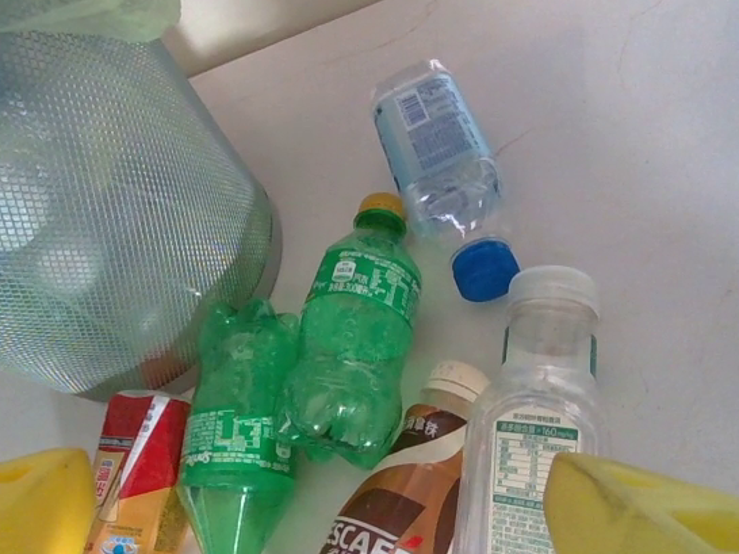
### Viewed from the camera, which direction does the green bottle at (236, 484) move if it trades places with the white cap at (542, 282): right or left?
right

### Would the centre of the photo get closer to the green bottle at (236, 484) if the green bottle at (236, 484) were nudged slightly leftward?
no

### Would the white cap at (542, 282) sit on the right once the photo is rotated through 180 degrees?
no

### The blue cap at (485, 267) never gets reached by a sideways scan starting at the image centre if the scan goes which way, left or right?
left

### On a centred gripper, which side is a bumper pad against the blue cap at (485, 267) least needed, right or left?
left

